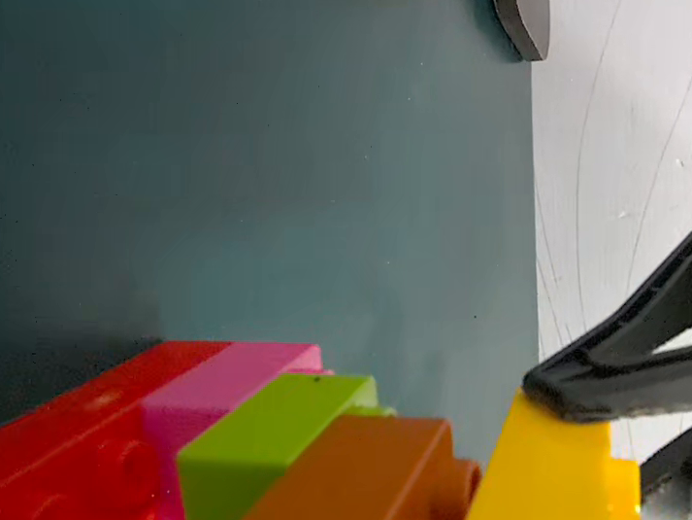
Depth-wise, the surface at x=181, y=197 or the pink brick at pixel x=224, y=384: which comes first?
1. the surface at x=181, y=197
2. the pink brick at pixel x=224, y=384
2
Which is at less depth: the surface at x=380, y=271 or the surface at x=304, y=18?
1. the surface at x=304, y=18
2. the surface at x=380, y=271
1
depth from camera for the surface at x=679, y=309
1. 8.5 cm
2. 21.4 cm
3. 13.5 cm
3
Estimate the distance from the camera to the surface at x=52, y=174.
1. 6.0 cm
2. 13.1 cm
2
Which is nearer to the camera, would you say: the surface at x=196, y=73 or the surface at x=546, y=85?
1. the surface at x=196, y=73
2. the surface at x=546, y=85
1
